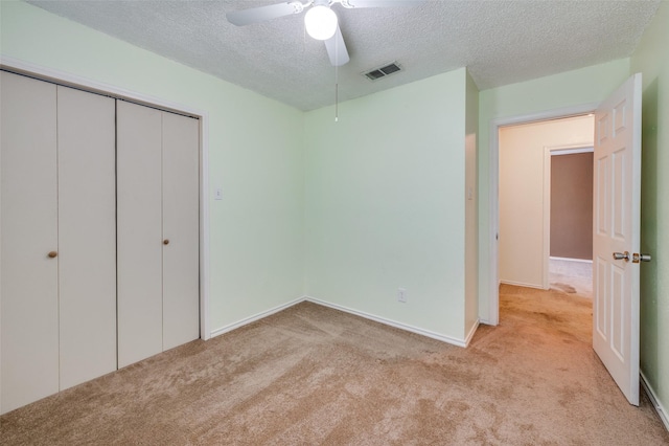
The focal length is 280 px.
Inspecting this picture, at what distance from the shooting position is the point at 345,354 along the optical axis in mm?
2334

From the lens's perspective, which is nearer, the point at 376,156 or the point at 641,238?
the point at 641,238

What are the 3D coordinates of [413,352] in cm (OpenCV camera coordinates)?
(66, 108, 235)

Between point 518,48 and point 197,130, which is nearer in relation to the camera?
point 518,48

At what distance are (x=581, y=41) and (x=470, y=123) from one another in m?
0.86

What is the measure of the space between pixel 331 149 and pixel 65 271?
101 inches

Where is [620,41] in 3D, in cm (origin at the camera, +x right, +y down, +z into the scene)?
(205, -130, 201)

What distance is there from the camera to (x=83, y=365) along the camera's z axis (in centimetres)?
196

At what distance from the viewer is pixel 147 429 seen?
5.08ft

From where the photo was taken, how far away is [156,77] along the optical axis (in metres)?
2.22

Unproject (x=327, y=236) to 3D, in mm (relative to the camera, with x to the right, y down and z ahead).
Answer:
(-83, 159, 3408)

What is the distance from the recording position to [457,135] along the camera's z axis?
2426mm

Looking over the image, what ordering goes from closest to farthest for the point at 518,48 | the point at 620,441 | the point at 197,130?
the point at 620,441
the point at 518,48
the point at 197,130

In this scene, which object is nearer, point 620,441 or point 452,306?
point 620,441

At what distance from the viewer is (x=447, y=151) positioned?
2479 millimetres

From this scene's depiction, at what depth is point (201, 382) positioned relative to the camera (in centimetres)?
196

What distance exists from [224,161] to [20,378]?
2.01 metres

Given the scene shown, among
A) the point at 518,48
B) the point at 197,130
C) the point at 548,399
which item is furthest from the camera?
the point at 197,130

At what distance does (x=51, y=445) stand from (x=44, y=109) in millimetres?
1927

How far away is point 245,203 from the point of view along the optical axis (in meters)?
2.89

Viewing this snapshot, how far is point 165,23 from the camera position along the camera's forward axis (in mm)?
1838

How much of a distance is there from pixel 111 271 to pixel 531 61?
3.66 metres

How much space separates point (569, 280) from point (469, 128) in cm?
385
